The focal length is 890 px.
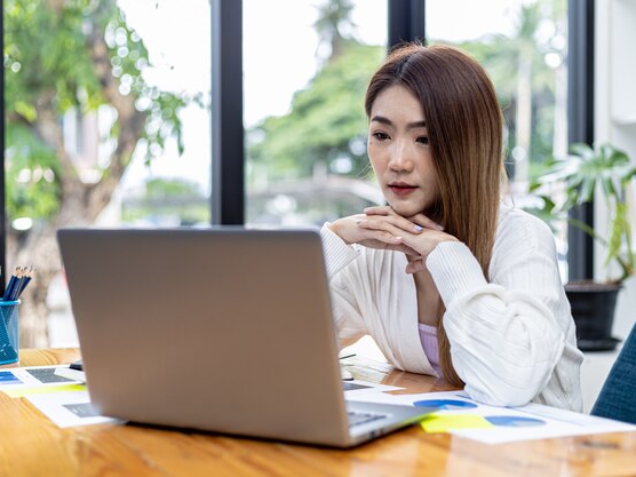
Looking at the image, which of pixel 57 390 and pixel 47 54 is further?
pixel 47 54

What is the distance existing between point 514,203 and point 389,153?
0.82ft

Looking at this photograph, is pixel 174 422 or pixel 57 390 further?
pixel 57 390

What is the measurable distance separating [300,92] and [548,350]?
8764 millimetres

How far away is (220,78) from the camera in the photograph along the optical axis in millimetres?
2642

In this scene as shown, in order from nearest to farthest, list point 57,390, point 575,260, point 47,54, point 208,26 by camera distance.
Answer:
point 57,390
point 208,26
point 575,260
point 47,54

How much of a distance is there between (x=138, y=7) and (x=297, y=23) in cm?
212

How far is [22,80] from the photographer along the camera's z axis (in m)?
4.31

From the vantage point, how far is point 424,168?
1.53 meters

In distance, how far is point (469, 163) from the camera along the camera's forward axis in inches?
59.4

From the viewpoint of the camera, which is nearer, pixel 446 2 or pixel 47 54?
pixel 446 2

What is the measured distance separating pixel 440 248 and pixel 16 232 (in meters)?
3.58

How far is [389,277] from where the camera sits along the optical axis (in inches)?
64.3

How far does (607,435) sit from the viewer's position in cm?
100

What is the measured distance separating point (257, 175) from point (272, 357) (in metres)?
9.35

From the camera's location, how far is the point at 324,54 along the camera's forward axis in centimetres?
858

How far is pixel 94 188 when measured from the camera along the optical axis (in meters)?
4.50

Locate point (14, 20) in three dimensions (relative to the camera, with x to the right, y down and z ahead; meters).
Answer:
(-1.25, -0.90, 3.68)

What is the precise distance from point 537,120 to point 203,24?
399cm

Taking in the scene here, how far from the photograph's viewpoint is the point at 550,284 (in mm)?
1349

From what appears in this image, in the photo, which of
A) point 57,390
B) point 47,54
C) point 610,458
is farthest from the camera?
point 47,54

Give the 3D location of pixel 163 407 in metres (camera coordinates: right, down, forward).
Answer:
(-0.18, 0.19, 1.02)

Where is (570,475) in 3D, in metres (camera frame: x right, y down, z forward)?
(0.24, 0.22, 0.83)
